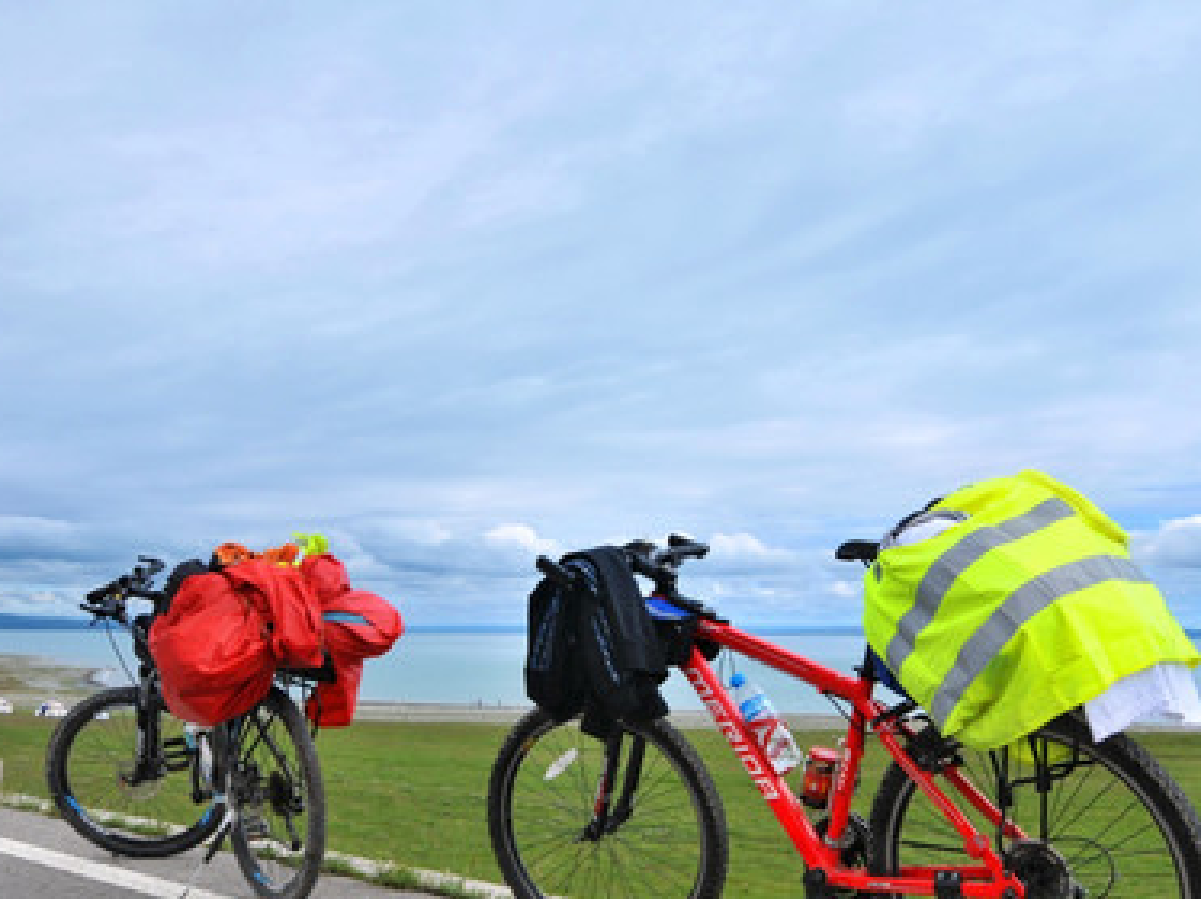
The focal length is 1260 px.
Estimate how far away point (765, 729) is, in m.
4.066
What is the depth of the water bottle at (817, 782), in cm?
386.5
